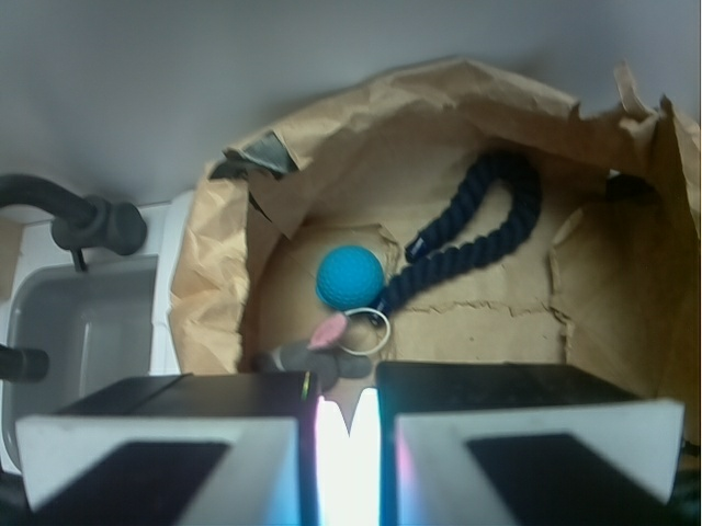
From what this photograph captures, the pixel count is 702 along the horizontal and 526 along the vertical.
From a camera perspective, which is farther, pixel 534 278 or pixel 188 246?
pixel 534 278

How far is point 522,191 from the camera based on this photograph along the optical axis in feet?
0.725

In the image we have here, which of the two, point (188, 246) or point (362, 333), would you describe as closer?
point (188, 246)

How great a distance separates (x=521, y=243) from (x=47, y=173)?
0.339 meters

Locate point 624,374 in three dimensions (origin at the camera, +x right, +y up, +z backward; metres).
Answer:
(0.169, -0.062, -0.197)

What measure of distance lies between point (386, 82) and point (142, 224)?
0.228m

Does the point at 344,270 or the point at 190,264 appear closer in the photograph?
the point at 190,264

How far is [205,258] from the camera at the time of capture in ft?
0.488

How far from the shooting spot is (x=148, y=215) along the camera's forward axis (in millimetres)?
302

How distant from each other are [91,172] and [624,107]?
326 millimetres

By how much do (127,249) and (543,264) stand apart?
1.006 feet

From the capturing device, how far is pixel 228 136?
0.740ft

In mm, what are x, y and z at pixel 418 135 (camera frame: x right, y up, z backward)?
(50, 79, -214)

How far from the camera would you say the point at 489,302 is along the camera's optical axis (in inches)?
8.91

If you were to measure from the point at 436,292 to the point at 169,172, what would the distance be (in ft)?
0.684

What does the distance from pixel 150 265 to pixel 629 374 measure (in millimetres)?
339

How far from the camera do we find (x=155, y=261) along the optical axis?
0.289 metres

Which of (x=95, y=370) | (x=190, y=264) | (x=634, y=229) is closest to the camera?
(x=190, y=264)

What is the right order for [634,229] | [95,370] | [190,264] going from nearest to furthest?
[190,264]
[634,229]
[95,370]

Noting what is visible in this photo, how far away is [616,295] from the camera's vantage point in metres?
0.209

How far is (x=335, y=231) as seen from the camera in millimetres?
253

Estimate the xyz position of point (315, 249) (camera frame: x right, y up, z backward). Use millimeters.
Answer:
(-13, 13, -253)

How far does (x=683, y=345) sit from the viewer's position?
16.8 cm
